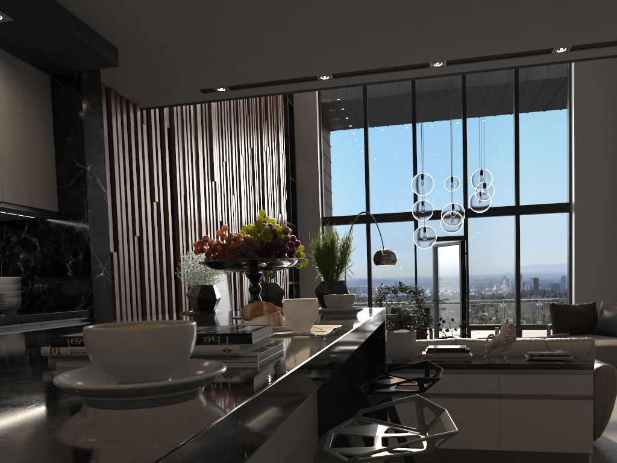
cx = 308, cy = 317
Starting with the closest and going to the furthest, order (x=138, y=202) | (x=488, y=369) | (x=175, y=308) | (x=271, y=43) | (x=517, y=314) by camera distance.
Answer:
(x=271, y=43) < (x=488, y=369) < (x=138, y=202) < (x=175, y=308) < (x=517, y=314)

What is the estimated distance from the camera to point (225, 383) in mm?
558

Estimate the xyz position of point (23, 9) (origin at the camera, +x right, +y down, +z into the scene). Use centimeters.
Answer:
(-130, -140, 240)

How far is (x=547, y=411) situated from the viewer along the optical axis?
3.45 metres

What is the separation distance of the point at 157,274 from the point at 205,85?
1464 mm

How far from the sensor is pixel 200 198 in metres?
5.02

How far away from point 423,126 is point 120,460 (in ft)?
32.7

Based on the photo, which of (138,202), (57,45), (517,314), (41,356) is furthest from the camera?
(517,314)

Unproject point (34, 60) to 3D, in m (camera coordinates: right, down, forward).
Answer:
(-1.52, -1.42, 2.93)

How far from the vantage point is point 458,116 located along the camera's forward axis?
365 inches

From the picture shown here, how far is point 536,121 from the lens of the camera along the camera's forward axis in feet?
29.5

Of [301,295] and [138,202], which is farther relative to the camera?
[301,295]

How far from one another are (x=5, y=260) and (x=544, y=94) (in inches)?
349

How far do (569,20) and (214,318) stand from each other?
8.52 ft

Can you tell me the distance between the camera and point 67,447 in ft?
1.12

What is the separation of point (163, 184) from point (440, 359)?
8.63 ft

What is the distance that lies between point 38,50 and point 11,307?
4.64 ft

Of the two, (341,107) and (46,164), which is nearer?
(46,164)

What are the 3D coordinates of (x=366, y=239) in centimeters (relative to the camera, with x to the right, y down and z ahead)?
(106, -145, 974)

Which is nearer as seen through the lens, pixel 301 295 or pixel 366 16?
pixel 366 16

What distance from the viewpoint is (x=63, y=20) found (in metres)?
2.57

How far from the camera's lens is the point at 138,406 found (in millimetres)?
446

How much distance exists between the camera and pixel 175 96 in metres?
3.80
